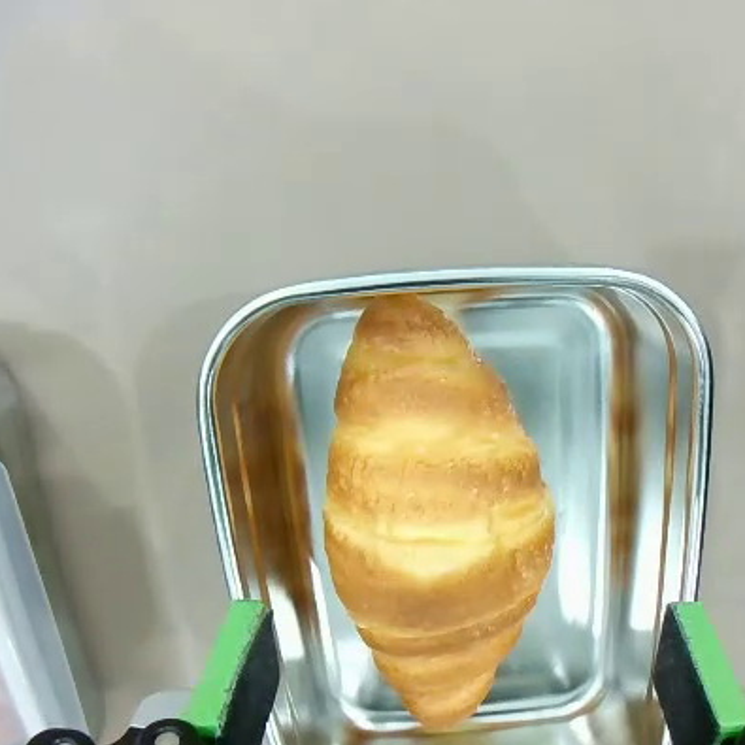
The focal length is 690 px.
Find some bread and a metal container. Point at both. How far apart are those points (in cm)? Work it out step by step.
Bread: at (438, 512), depth ~ 17.8 cm
Metal container: at (598, 351), depth ~ 21.1 cm
Gap across the image ~ 6.7 cm
Depth gap = 21.1 - 17.8 = 3.3 cm
Distance = sqrt(gap across the image**2 + depth gap**2) = sqrt(6.7**2 + 3.3**2) = 7.5 cm
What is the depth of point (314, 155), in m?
0.193
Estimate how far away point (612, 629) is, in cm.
23.5
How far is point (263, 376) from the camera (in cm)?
19.8
